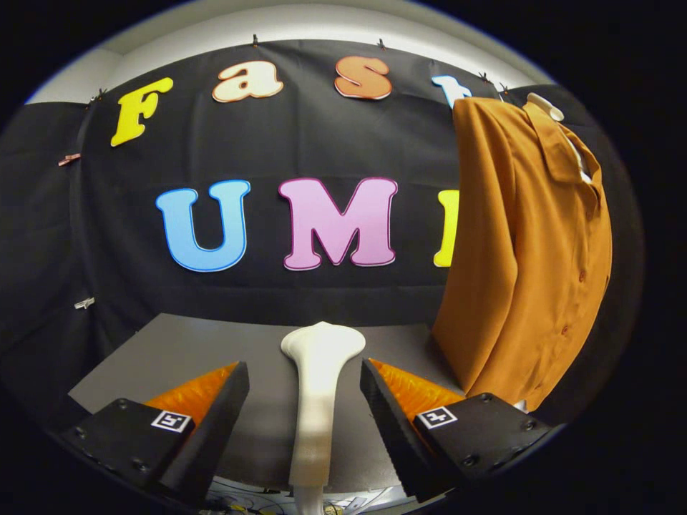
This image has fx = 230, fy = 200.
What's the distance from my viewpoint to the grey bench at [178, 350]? approx. 275 millimeters
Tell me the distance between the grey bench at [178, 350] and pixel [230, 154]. approx. 629 millimeters
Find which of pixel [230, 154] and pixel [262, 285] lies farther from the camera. pixel [262, 285]
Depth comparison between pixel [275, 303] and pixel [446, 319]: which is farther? pixel [275, 303]
